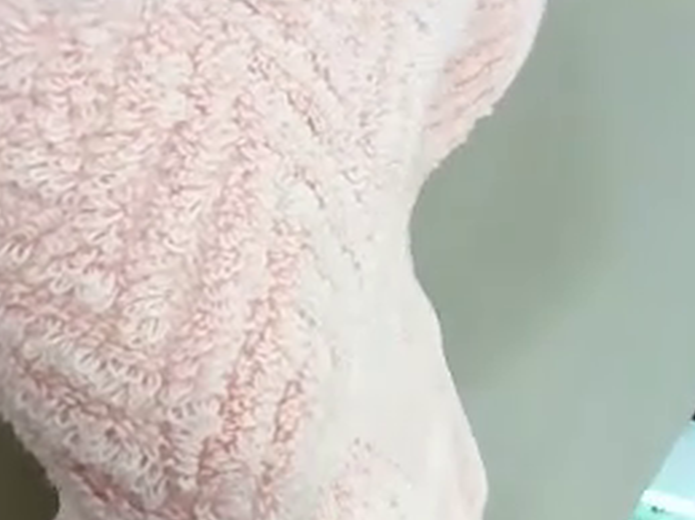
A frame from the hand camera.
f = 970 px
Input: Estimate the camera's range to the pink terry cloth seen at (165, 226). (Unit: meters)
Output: 0.114
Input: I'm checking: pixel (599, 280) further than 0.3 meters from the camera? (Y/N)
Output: Y
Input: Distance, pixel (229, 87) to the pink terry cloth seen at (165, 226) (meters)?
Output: 0.021
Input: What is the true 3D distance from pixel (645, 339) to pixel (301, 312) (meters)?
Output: 0.541
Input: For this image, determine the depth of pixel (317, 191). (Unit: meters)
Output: 0.125
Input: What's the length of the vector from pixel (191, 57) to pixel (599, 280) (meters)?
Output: 0.452
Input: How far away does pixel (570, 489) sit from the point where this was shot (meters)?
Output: 0.528
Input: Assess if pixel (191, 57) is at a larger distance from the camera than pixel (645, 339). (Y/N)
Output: N
